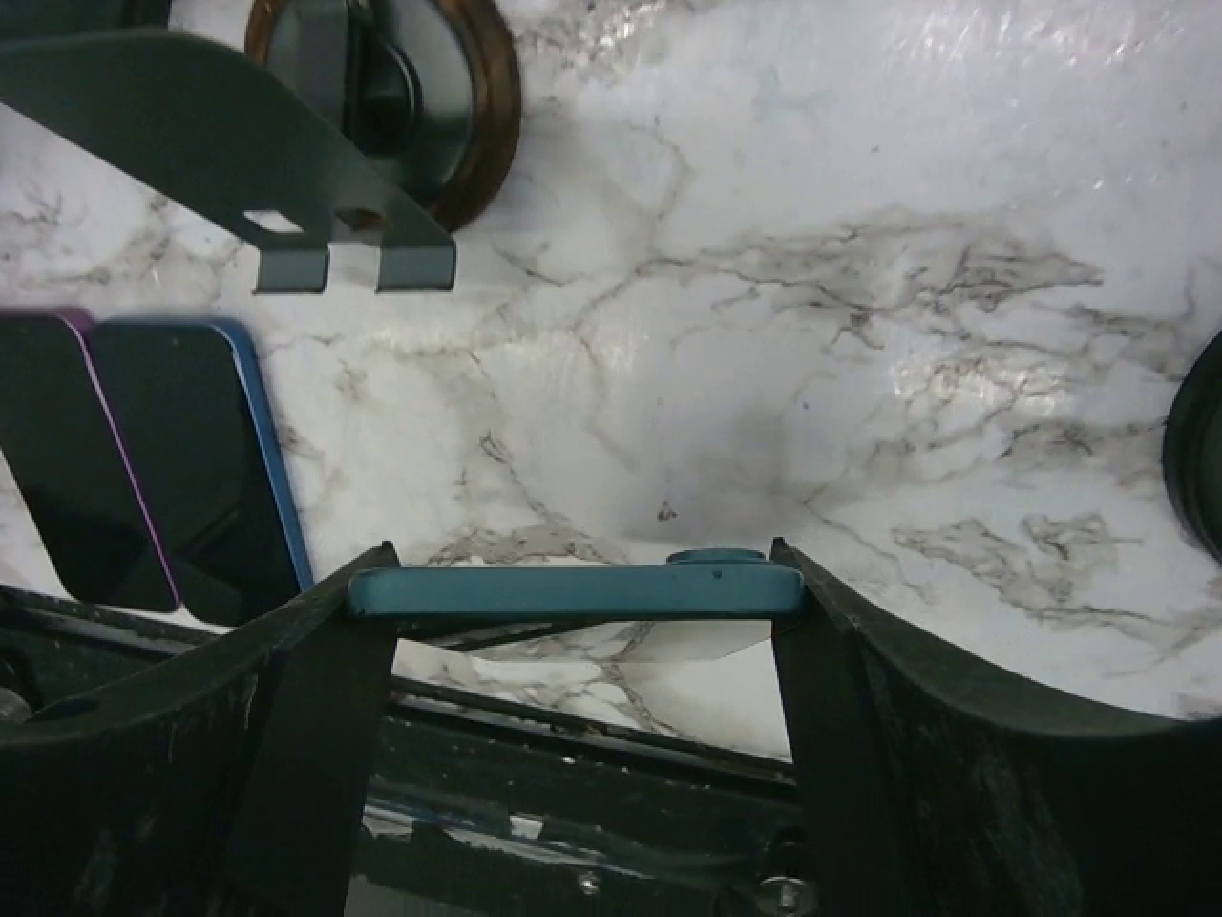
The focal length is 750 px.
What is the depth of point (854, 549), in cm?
26.7
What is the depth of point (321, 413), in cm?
29.6
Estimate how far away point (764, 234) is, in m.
0.231
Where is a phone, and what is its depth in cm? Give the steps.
Location: (62, 447)
Opposite edges: (21, 312), (116, 605)
Apparent span = sqrt((116 - 21)^2 + (605 - 312)^2) = 308 px
Physical span: about 14.3 cm
Depth = focal length * physical span / apparent span = 750 * 14.3 / 308 = 34.8 cm
